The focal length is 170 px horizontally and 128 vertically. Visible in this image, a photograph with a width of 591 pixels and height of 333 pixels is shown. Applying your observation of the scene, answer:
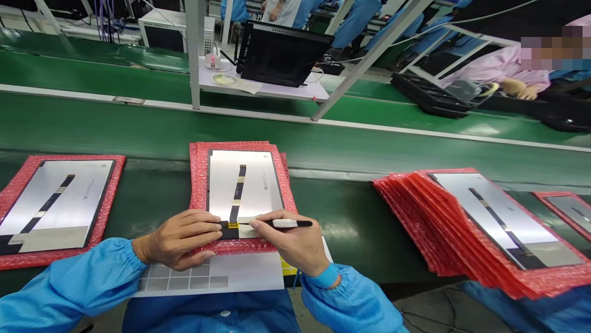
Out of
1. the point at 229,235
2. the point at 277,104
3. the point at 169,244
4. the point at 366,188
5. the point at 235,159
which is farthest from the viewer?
the point at 277,104

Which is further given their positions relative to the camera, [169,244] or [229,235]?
[229,235]

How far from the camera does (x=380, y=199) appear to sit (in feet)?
1.973

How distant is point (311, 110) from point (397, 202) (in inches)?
22.84

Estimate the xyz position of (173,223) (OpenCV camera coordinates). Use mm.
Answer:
(-180, 117, 210)

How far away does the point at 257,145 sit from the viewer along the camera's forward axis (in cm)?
40.4

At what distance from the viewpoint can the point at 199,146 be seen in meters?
0.333

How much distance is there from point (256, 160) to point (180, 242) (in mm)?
249

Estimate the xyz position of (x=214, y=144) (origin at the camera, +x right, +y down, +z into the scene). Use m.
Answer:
(-0.180, -0.069, 0.351)

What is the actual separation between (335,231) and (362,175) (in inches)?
10.29

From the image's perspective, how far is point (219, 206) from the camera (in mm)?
280

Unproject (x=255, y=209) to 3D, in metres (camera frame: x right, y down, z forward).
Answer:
(-0.073, 0.107, 0.308)

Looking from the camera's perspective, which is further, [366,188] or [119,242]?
[366,188]

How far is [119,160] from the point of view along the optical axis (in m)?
0.281

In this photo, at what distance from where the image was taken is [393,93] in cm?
155.1

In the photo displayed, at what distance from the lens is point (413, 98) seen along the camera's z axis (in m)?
1.341

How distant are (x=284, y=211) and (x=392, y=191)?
15.98 inches

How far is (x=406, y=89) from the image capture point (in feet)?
4.480

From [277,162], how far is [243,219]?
185 mm

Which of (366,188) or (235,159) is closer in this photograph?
(235,159)

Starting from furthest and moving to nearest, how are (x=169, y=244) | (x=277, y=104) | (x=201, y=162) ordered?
(x=277, y=104) > (x=201, y=162) > (x=169, y=244)

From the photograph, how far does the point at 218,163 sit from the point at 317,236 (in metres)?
0.243

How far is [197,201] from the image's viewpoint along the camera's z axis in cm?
26.8
